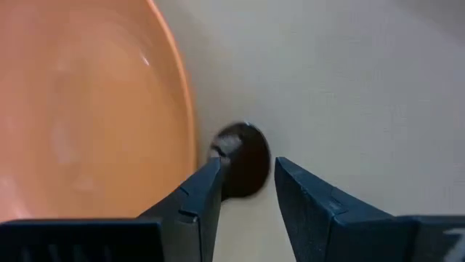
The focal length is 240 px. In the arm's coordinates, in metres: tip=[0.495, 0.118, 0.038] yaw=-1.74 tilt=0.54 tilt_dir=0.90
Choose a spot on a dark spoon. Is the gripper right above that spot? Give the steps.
Dark spoon: pixel (244, 169)
Spot straight below the gripper: (275, 157)
Error right in the image ≈ -0.015 m
Error up in the image ≈ -0.007 m
Image right, in the arm's axes = (cos(yaw), sin(yaw)) = (cos(-1.74), sin(-1.74)) = (-0.168, -0.986)
Image up, in the arm's axes = (-sin(yaw), cos(yaw)) = (0.986, -0.168)
Move = error right × image right + error up × image up = -0.015 × (-0.168, -0.986) + (-0.007) × (0.986, -0.168) = (-0.004, 0.016) m
Target = tip + move = (0.495, 0.118) + (-0.004, 0.016) = (0.491, 0.134) m
Length of the move = √((-0.004)² + 0.016²) = 0.016 m
Lined up (within 0.02 m)? 0.016 < 0.02, so yes
